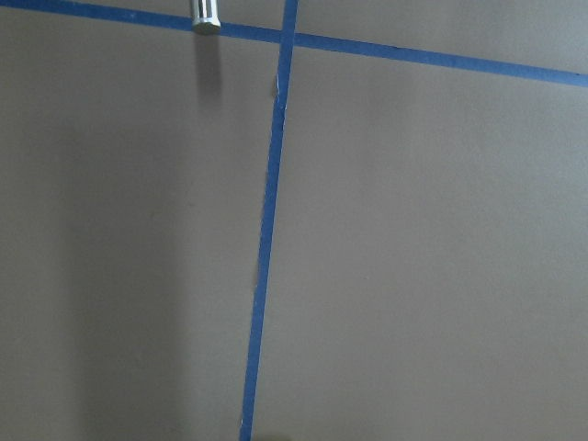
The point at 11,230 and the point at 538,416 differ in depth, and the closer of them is the point at 11,230.
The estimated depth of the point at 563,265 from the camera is 37.9 centimetres.
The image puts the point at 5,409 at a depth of 34.3 centimetres.
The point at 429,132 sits 35.2 centimetres from the camera.
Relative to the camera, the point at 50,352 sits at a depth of 34.1 centimetres.
